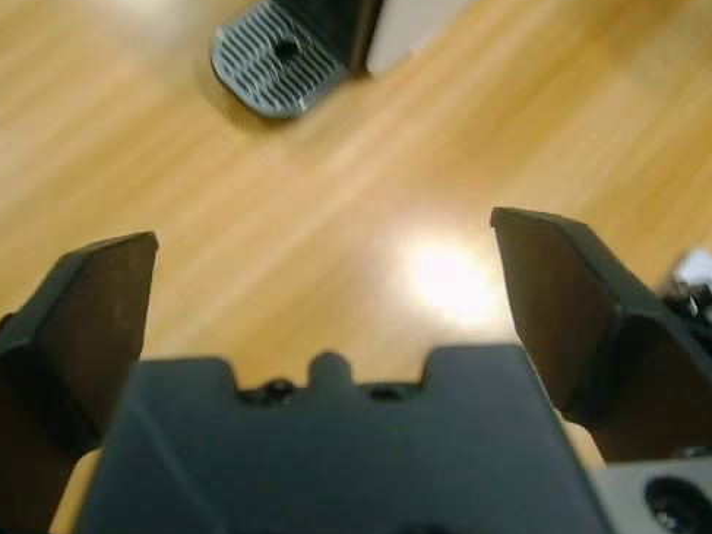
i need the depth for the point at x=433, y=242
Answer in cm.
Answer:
32.5 cm
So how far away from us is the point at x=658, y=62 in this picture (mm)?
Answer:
387 mm
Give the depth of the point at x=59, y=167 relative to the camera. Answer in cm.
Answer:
29.1 cm
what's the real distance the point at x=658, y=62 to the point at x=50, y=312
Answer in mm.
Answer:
481 mm
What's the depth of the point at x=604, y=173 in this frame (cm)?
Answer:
35.8 cm
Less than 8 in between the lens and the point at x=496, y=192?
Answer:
no
